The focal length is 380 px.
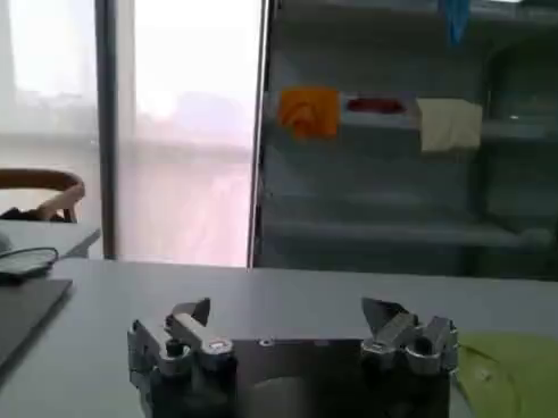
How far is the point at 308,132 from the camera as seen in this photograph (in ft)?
3.75

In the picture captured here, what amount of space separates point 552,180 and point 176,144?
151.0 centimetres

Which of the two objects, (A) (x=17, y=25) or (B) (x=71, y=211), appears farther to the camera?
(A) (x=17, y=25)

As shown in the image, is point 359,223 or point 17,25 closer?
point 359,223

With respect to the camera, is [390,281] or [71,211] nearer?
[390,281]

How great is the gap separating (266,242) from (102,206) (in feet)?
2.69

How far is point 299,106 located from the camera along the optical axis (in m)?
1.12

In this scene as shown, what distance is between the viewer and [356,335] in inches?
18.71

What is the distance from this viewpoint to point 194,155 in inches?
67.63

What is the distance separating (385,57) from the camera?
150.4 cm

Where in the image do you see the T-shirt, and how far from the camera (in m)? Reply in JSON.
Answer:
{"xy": [548, 376], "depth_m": 0.426}

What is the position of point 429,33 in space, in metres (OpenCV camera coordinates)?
(0.541, -0.634, 1.375)

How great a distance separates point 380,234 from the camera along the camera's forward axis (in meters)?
1.22

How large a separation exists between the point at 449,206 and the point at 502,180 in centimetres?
23.4

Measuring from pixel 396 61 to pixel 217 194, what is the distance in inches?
37.26

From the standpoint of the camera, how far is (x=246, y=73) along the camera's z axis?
164.3 centimetres

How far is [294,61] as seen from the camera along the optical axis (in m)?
1.48

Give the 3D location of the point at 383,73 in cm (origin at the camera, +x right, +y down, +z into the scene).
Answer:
(41.6, -54.2, 151.8)
